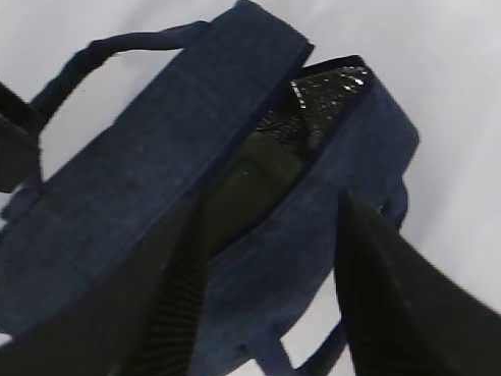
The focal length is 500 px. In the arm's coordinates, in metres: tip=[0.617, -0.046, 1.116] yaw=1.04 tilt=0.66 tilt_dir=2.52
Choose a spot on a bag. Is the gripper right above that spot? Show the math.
Bag: pixel (152, 186)
Going straight down, the gripper lands at: (247, 237)
Offset right in the picture ≈ -0.046 m
Offset up in the picture ≈ 0.024 m
Picture right, in the arm's axes = (cos(yaw), sin(yaw)) = (cos(1.04), sin(1.04)) = (0.506, 0.862)
Picture up, in the arm's axes = (-sin(yaw), cos(yaw)) = (-0.862, 0.506)
Move = offset right × picture right + offset up × picture up = -0.046 × (0.506, 0.862) + 0.024 × (-0.862, 0.506) = (-0.044, -0.028) m
New position = tip + move = (0.617, -0.046) + (-0.044, -0.028) = (0.573, -0.074) m
Distance to move = √((-0.044)² + (-0.028)²) = 0.052 m
Lined up (within 0.02 m)? 0.052 ≥ 0.02, so no
